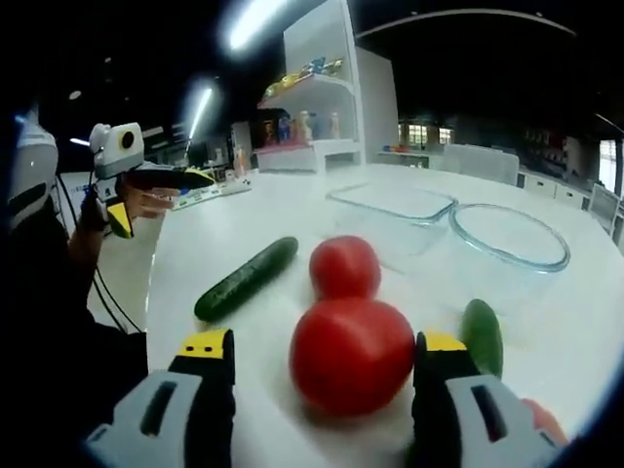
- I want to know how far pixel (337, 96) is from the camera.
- 1.066 meters
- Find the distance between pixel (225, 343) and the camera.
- 0.080 meters
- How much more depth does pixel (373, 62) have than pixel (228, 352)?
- 2.391 meters
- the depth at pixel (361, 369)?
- 0.075 meters
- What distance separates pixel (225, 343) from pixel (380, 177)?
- 0.790 meters
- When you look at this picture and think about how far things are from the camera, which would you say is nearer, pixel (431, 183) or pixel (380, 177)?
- Pixel (431, 183)
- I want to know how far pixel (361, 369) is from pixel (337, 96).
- 1.358 meters
